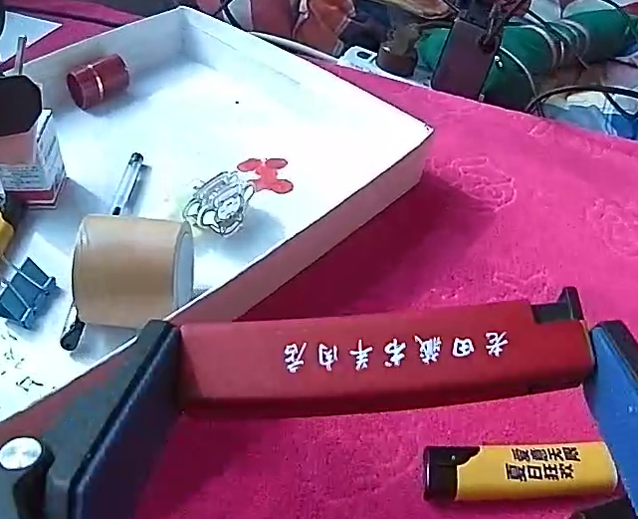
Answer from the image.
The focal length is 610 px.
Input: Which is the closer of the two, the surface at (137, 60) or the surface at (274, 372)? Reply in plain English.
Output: The surface at (274, 372) is closer to the camera.
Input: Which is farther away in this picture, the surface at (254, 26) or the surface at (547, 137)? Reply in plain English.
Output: The surface at (254, 26) is further away.
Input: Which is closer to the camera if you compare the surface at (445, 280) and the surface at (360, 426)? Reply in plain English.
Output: Should be the surface at (360, 426).
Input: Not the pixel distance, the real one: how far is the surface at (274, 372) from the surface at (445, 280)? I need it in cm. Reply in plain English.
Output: It's about 21.7 cm.
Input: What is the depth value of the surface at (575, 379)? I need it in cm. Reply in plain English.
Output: Around 10.6 cm.
